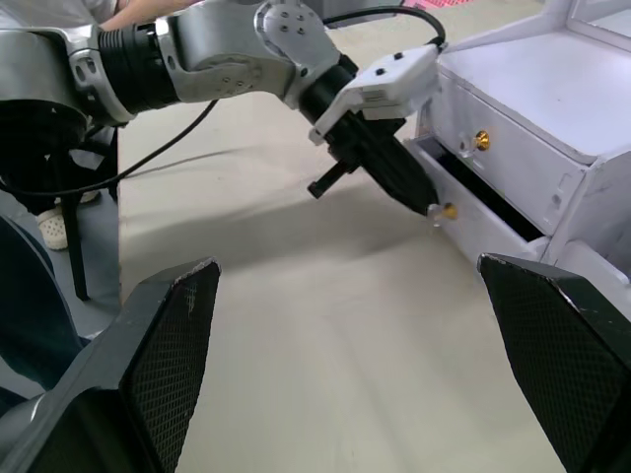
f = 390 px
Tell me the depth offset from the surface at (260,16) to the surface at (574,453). Roughly -0.200 metres
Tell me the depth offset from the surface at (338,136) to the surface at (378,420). Roughly -0.050 metres
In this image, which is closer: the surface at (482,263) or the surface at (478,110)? The surface at (482,263)
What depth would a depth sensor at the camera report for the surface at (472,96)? Roughly 0.268 metres
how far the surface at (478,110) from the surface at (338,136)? Roughly 0.098 metres
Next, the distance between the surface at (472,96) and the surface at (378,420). Roughly 0.223 metres
